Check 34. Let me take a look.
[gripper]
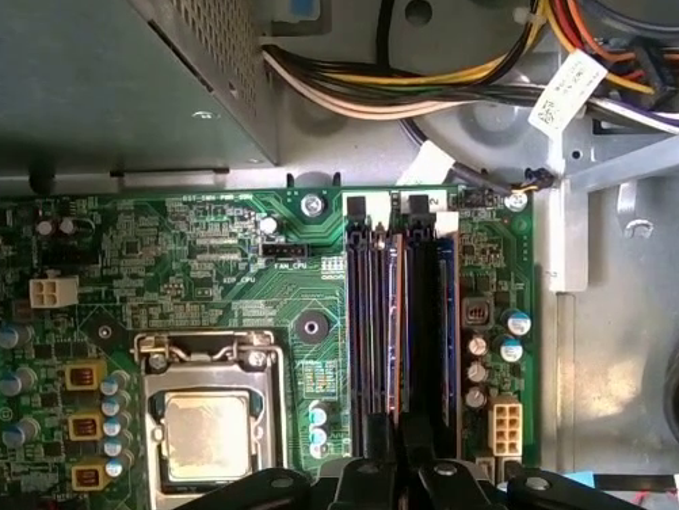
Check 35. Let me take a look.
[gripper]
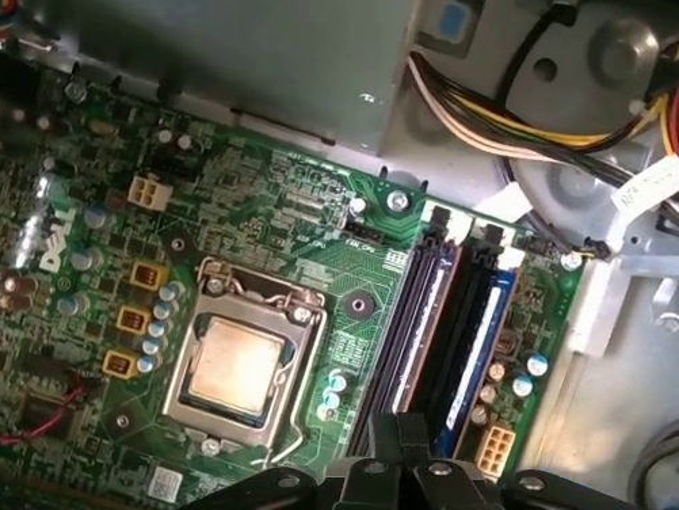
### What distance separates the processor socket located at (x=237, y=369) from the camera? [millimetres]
Maybe 208 millimeters.

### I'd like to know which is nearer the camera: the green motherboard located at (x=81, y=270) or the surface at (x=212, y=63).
Closer: the surface at (x=212, y=63)

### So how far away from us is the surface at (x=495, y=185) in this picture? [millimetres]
It's 219 millimeters away.

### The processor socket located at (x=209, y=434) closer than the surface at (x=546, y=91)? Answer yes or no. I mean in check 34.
no

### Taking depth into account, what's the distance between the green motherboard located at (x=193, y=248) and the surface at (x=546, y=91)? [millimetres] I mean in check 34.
It's about 128 millimeters.

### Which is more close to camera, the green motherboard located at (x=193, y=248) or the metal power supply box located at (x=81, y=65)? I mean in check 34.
The metal power supply box.

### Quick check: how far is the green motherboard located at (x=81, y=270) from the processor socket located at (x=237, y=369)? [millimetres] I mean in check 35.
It's about 70 millimeters.

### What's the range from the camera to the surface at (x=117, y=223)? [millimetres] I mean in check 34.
It's 194 millimeters away.

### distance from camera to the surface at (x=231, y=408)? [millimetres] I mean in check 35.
210 millimeters.

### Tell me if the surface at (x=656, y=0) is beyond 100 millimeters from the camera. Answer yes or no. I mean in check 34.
yes

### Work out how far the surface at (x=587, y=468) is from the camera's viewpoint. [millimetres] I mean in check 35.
Depth: 226 millimeters.

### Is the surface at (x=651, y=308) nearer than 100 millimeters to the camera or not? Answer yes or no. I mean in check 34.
no

